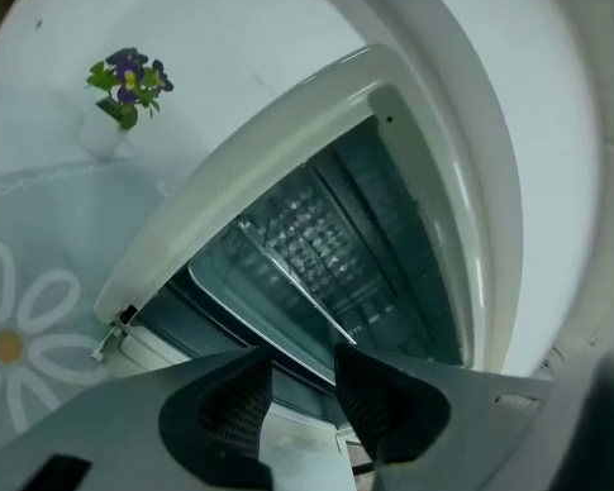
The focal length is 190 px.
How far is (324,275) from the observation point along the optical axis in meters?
0.39

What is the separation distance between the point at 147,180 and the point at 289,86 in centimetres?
35.5

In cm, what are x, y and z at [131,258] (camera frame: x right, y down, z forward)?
(-9.8, 0.7, 8.4)

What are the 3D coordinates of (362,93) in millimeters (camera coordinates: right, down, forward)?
(24, -66, 68)

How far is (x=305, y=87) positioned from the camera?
65 millimetres

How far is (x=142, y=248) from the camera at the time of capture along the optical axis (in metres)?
0.08

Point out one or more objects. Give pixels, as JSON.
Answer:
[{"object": "wire rack", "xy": [309, 238]}, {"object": "small potted plant", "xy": [127, 81]}]

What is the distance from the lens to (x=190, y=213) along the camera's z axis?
0.08m

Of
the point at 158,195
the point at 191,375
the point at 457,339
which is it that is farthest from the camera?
the point at 158,195

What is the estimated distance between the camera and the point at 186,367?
0.206 feet

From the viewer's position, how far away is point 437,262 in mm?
124

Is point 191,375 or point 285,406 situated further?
point 285,406

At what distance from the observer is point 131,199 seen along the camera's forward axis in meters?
0.21

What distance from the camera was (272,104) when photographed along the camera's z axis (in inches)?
2.63

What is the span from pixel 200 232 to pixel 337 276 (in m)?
0.34

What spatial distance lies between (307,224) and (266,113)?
11.05 inches

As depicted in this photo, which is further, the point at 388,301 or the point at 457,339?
the point at 388,301
